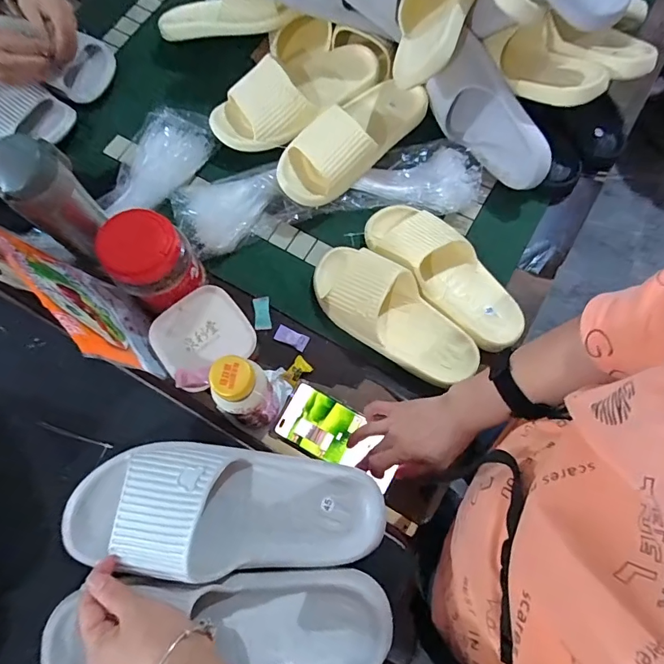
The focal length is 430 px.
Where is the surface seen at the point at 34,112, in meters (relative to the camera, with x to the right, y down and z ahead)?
(-0.461, -0.339, 0.670)

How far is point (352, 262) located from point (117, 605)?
1.440 ft

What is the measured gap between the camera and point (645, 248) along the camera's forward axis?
1.351 meters

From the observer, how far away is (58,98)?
0.690 meters

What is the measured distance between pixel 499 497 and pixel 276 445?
287 millimetres

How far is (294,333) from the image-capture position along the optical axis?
0.587 m

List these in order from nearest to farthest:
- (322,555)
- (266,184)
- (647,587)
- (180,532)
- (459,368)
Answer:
1. (647,587)
2. (180,532)
3. (322,555)
4. (459,368)
5. (266,184)

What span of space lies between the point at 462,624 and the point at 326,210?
511 mm

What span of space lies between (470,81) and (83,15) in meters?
0.705

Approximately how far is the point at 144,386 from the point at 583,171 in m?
0.677

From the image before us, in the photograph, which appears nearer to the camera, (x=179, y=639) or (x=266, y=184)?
(x=179, y=639)

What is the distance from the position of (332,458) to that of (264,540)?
15.9 centimetres

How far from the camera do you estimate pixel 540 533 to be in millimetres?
263

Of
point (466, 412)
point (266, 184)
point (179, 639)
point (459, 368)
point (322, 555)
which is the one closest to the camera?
point (179, 639)

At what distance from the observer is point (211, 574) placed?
380 millimetres

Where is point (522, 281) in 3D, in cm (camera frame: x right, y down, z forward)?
(27.5, -7.3, 62.5)

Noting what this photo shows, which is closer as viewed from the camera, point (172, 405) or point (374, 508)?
point (374, 508)

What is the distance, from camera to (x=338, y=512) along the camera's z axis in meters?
0.412

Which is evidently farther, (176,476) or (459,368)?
(459,368)

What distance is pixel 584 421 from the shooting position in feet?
0.898

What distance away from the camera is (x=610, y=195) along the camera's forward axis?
1.466 metres

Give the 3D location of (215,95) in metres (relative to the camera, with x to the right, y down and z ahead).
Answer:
(-0.188, -0.381, 0.697)

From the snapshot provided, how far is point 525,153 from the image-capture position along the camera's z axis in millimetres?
594
